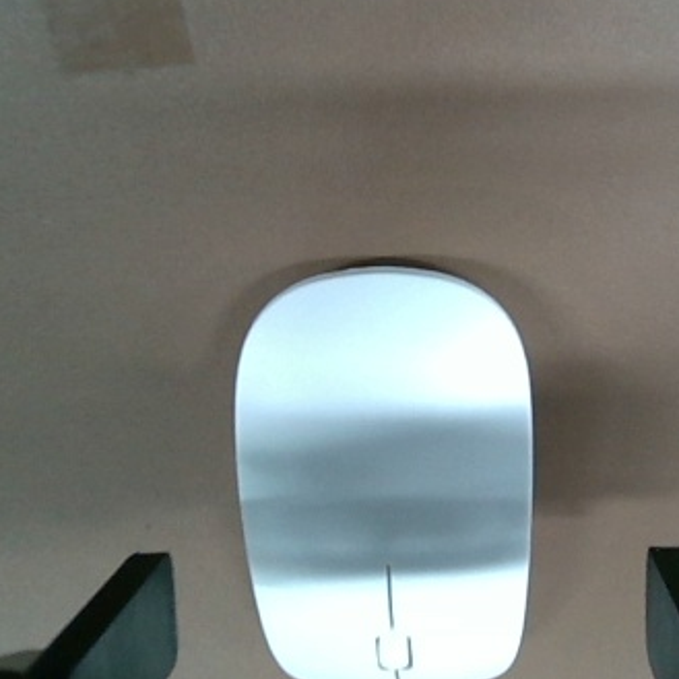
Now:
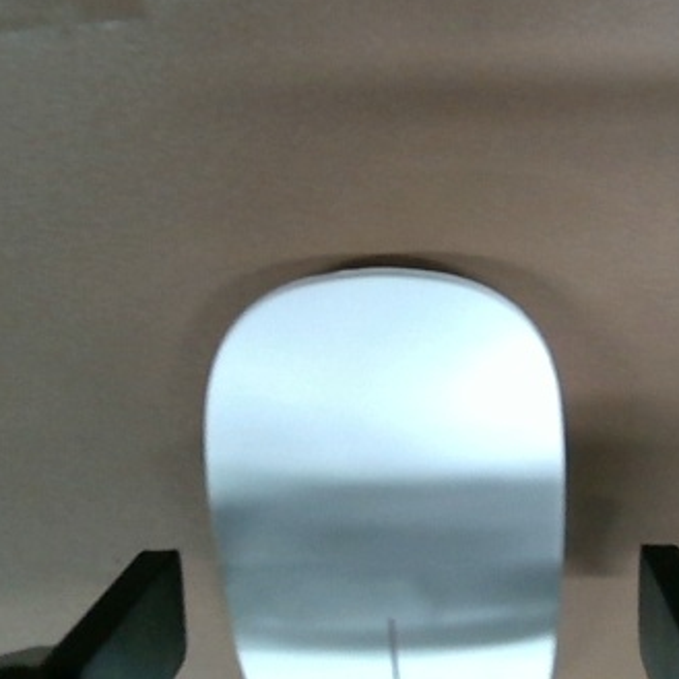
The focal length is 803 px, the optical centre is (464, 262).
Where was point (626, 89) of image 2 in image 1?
[582, 121]
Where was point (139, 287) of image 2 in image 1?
[179, 283]
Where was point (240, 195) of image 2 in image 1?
[266, 206]
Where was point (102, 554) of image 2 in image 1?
[137, 517]
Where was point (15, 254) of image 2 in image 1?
[77, 255]
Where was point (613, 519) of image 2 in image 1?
[579, 487]
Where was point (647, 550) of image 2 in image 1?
on the gripper
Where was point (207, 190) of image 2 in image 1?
[239, 202]
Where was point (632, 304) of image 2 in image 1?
[591, 299]
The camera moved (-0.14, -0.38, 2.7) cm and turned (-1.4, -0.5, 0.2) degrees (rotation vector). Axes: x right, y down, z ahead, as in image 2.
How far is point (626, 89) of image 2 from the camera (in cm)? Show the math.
Match in image 1: (582, 121)
Lens distortion: small
Corrected for the turn = (582, 121) rotated by (1.4, 0.5, -0.2) degrees = (589, 100)
Disparity in x = 589 - 626 = -37 px
Pixels from centre = 589 - 464 = 125 px
Depth = (focal length × move right - pixels from centre × move ahead) / disparity = (803 × (-0.14) - 125 × 2.7) / (-37) = (-112.42 - 337.5) / (-37) = -449.92 / (-37) = 12.2 cm
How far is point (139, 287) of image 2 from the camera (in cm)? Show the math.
Match in image 1: (179, 283)
Lens distortion: small
Corrected for the turn = (179, 283) rotated by (1.4, 0.5, -0.2) degrees = (187, 264)
Disparity in x = 187 - 139 = 48 px
Pixels from centre = 187 - 464 = -277 px
Depth = (focal length × move right - pixels from centre × move ahead) / disparity = (803 × (-0.14) - (-277) × 2.7) / 48 = (-112.42 - (-747.9)) / 48 = 635.48 / 48 = 13.2 cm
